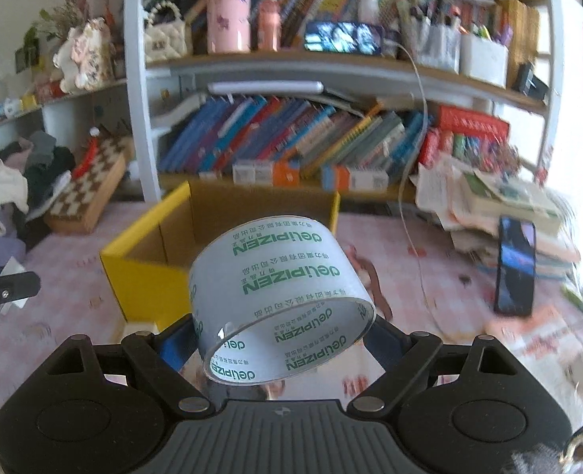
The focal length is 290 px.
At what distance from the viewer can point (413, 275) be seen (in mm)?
445

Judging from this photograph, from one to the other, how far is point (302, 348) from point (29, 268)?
1.931 feet

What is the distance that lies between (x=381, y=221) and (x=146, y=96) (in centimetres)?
57.3

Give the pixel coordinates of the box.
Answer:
(147, 272)

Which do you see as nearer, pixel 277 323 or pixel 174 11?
pixel 277 323

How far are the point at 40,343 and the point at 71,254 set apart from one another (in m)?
0.230

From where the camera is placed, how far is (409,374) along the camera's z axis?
0.213ft

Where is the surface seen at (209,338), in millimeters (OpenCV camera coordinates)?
(-28, 35, 95)

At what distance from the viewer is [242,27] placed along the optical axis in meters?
0.462

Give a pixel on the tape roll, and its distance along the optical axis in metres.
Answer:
(280, 296), 0.091 metres

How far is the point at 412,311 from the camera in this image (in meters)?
0.375

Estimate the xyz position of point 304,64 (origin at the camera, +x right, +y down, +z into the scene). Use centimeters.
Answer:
(3.2, -37.6, 57.2)

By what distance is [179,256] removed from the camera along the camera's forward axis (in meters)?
0.444

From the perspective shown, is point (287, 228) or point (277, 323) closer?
point (287, 228)

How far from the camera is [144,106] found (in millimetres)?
544

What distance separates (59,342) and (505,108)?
3.821 feet

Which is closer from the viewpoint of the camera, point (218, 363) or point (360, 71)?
point (218, 363)

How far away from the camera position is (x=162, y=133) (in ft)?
2.112

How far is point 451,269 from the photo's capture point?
0.459 metres
